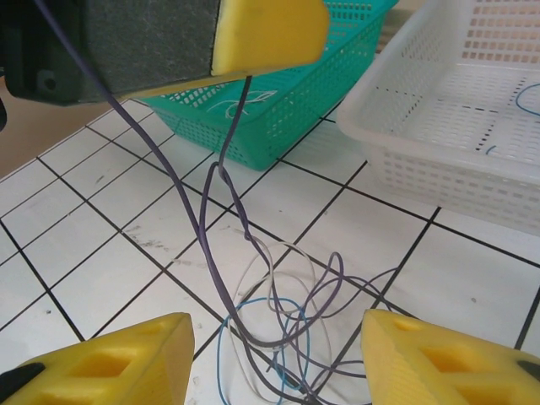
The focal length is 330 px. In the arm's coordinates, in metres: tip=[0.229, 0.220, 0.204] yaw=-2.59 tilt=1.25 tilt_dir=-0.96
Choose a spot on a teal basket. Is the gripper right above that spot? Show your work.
Teal basket: pixel (288, 100)
Going straight down, the gripper lands: below the image
Offset right in the image ≈ 0.001 m
Offset up in the image ≈ 0.308 m
Image right, in the arm's axes = (cos(yaw), sin(yaw)) = (cos(-2.59), sin(-2.59)) = (-0.852, -0.524)
Image up, in the arm's axes = (-sin(yaw), cos(yaw)) = (0.524, -0.852)
Move = offset right × image right + offset up × image up = 0.001 × (-0.852, -0.524) + 0.308 × (0.524, -0.852) = (0.161, -0.263) m
New position = tip + move = (0.229, 0.220) + (0.161, -0.263) = (0.390, -0.043) m
Length of the move = √(0.161² + (-0.263)²) = 0.308 m
Lined up (within 0.02 m)? 0.308 ≥ 0.02, so no
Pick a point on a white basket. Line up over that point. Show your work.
White basket: pixel (430, 110)
Going straight down, the gripper lands: below the image
Offset right in the image ≈ 0.181 m
Offset up in the image ≈ 0.355 m
Image right, in the arm's axes = (cos(yaw), sin(yaw)) = (cos(-2.59), sin(-2.59)) = (-0.852, -0.524)
Image up, in the arm's axes = (-sin(yaw), cos(yaw)) = (0.524, -0.852)
Move = offset right × image right + offset up × image up = 0.181 × (-0.852, -0.524) + 0.355 × (0.524, -0.852) = (0.032, -0.397) m
New position = tip + move = (0.229, 0.220) + (0.032, -0.397) = (0.261, -0.177) m
Length of the move = √(0.032² + (-0.397)²) = 0.398 m
Lined up before the move (within 0.02 m)? 0.398 ≥ 0.02, so no
